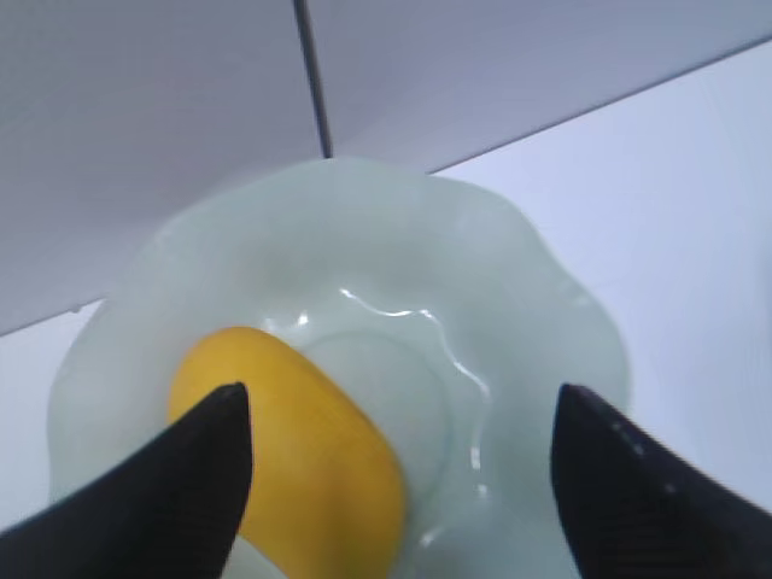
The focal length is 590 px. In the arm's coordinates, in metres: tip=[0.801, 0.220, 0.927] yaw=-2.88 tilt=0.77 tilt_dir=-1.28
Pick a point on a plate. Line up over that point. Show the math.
Plate: pixel (414, 284)
Spot straight below the gripper: (403, 482)
Offset right in the picture: about 0.006 m
Offset up in the picture: about 0.087 m
Picture right, in the arm's axes = (cos(yaw), sin(yaw)) = (cos(-2.88), sin(-2.88)) = (-0.966, -0.259)
Picture up, in the arm's axes = (-sin(yaw), cos(yaw)) = (0.259, -0.966)
Move = offset right * picture right + offset up * picture up = 0.006 * (-0.966, -0.259) + 0.087 * (0.259, -0.966) = (0.017, -0.086) m
New position = tip + move = (0.801, 0.220) + (0.017, -0.086) = (0.818, 0.134) m
Distance to move = sqrt(0.017^2 + (-0.086)^2) = 0.088 m
Lined up before moving (within 0.02 m)? 0.088 >= 0.02, so no
